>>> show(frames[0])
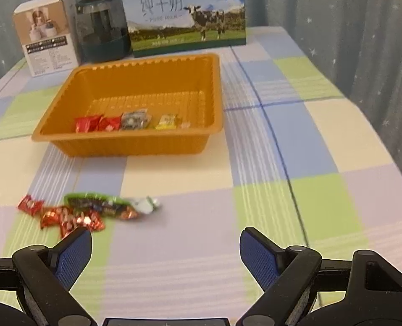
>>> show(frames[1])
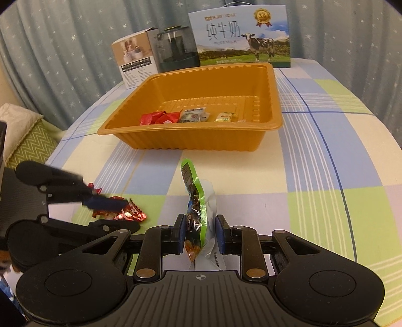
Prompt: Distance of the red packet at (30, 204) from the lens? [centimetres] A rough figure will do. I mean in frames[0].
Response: 37

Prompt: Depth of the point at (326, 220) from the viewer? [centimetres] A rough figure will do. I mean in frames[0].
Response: 35

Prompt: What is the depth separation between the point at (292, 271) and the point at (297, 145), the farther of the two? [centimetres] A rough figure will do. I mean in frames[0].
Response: 37

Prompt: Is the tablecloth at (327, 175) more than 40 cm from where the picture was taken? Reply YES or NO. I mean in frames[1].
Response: NO

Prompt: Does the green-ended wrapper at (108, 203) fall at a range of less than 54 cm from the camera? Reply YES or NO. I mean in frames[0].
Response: YES

